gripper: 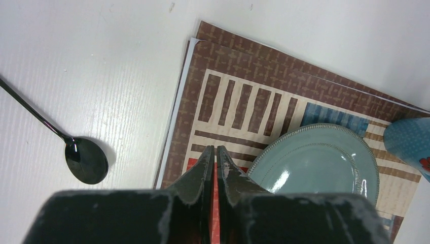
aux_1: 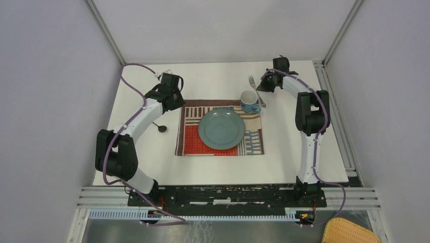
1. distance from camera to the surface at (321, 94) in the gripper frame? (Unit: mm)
287 millimeters
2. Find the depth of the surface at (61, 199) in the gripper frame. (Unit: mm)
33 millimeters
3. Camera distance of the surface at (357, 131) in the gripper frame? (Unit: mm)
311 millimeters
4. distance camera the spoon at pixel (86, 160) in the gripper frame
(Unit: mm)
229 millimeters
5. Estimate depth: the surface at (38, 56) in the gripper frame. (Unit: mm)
212 millimeters
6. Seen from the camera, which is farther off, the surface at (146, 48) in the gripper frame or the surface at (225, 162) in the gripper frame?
the surface at (146, 48) in the gripper frame
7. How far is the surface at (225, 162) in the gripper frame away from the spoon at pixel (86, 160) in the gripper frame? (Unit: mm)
186 millimeters
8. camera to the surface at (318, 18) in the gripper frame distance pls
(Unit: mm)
270 millimeters
